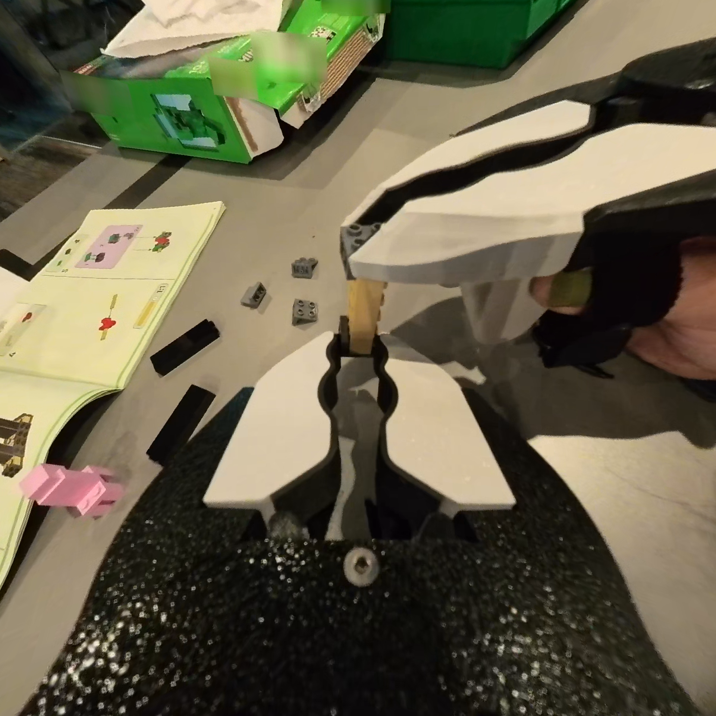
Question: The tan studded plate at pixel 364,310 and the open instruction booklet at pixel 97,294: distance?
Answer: 0.292 m

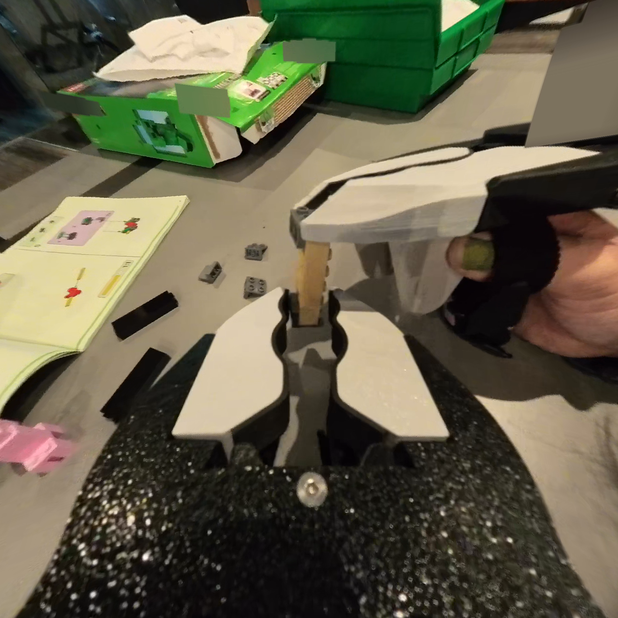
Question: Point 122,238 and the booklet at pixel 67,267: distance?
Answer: 0.058 m

